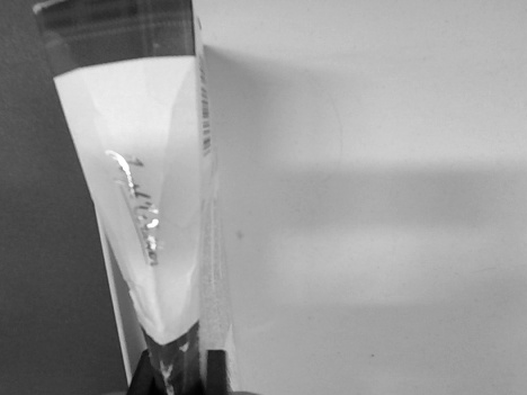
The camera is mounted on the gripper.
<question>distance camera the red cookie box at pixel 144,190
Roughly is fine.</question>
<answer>About 11 centimetres from the camera.</answer>
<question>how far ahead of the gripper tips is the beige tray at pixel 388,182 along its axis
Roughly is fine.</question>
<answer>6 centimetres.</answer>
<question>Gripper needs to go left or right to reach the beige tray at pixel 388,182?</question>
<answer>Right, judging by the image.</answer>
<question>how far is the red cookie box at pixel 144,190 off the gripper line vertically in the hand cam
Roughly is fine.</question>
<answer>Moving 7 centimetres up aligns it.</answer>
